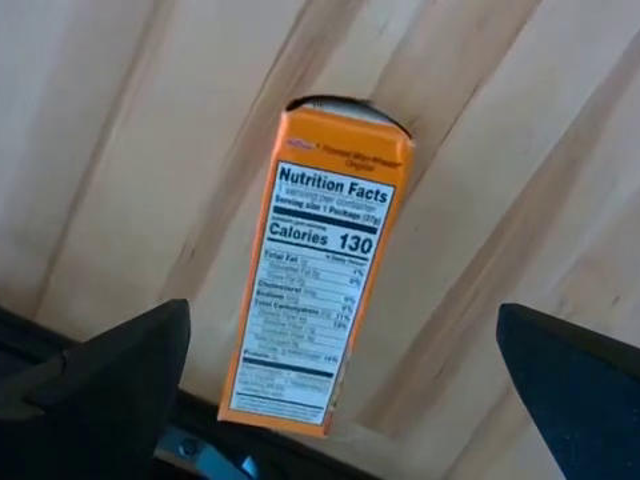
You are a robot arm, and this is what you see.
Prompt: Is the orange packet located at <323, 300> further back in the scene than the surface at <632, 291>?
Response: Nope.

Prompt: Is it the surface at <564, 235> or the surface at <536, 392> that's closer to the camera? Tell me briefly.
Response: the surface at <536, 392>

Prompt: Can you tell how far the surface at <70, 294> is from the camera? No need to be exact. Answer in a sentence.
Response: It's 9 inches away.

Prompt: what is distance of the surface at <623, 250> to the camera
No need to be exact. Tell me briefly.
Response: 9 inches or so.

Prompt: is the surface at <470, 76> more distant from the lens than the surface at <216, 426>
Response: Nope.

